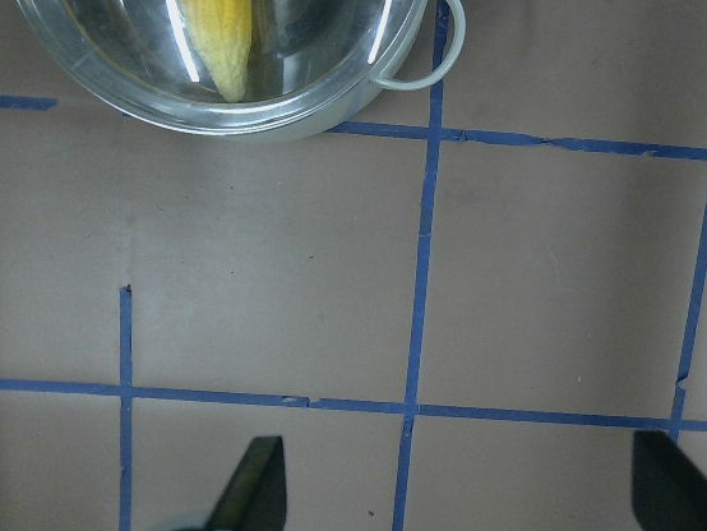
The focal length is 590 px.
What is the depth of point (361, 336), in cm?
50.3
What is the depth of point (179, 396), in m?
0.507
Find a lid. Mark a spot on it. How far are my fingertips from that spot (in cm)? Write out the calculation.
Where the fingertips would meet: at (454, 448), depth: about 16.0 cm
Lid: at (199, 45), depth: about 37.8 cm
Forward = object depth - fingertip depth = 37.8 - 16.0 = 21.8 cm
Right of the fingertips: about -14.6 cm
Down from the fingertips: about -17.9 cm
Distance = sqrt(forward^2 + right^2 + down^2) = sqrt(21.8^2 + (-14.6)^2 + (-17.9)^2) = 31.8 cm
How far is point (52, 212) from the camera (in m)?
0.479
